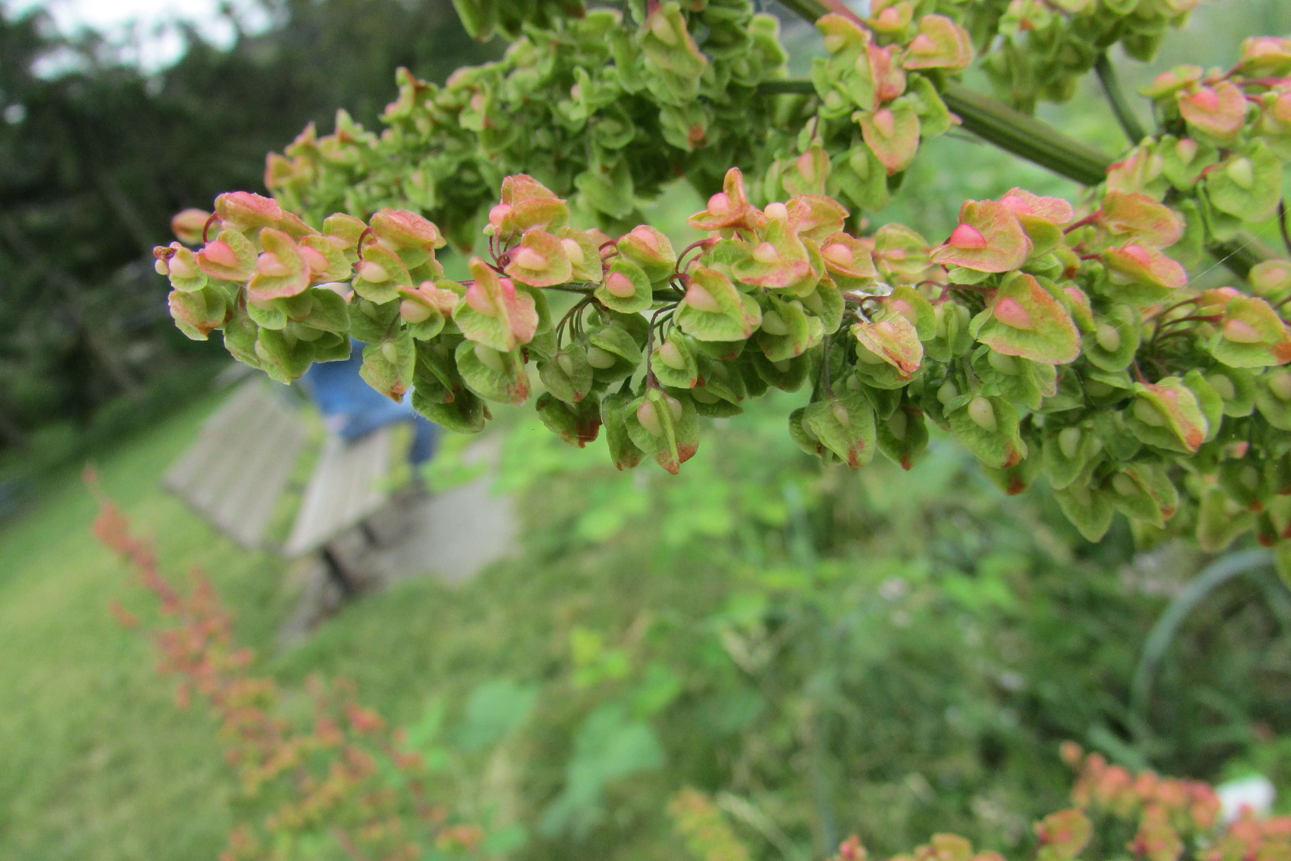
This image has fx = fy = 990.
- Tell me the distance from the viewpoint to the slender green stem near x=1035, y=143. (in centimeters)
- 10.3 cm
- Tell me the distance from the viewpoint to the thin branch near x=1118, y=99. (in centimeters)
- 10.7 cm
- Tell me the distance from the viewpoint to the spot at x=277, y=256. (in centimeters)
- 7.3 cm
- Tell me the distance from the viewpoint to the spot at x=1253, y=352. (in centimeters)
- 8.2 cm
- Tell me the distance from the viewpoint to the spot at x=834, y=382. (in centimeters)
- 8.3 cm
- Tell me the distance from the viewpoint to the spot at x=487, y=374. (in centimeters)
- 7.5 cm
